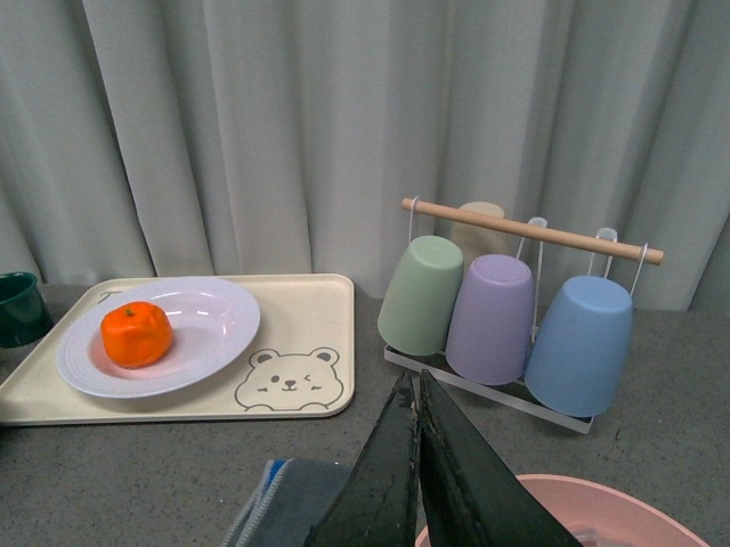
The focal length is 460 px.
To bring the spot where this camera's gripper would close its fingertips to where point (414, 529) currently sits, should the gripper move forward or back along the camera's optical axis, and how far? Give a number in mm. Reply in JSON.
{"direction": "back", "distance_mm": 33}

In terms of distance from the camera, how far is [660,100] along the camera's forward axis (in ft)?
1.739

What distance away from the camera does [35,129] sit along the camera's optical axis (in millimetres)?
551

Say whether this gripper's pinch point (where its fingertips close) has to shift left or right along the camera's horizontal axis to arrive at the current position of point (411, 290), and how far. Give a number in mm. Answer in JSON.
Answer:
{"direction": "right", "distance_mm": 36}

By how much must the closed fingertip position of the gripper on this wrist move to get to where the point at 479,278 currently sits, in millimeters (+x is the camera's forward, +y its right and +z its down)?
(295, 91, -23)

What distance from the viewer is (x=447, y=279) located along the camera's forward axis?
1.381 ft

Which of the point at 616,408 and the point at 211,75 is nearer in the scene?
the point at 616,408

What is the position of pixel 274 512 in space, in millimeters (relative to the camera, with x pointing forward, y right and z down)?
(357, -72, 185)

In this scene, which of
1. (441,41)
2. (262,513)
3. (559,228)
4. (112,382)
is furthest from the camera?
(559,228)

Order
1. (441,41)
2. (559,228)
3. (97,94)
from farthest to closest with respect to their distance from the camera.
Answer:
1. (559,228)
2. (97,94)
3. (441,41)

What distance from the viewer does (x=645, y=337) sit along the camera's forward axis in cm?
57.4

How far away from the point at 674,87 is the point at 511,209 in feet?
0.754

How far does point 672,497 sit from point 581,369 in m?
0.143

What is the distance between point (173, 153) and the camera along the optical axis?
0.559 meters

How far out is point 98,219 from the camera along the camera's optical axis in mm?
624

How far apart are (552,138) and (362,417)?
417 millimetres

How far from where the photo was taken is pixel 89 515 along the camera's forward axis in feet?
1.233

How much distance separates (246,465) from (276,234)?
1.049 feet

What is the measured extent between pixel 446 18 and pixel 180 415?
19.90 inches

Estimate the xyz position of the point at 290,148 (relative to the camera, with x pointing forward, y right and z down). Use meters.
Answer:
(0.563, -0.093, -0.162)

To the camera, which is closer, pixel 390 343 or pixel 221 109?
pixel 390 343

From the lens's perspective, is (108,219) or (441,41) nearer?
(441,41)

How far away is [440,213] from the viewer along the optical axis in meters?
0.500

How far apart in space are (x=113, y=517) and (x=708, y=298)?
74.8 centimetres

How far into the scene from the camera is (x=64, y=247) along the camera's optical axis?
669mm

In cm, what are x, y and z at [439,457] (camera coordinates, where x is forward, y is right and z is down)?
(7.5, 1.2, 3.0)

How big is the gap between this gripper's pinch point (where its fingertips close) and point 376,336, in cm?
48.2
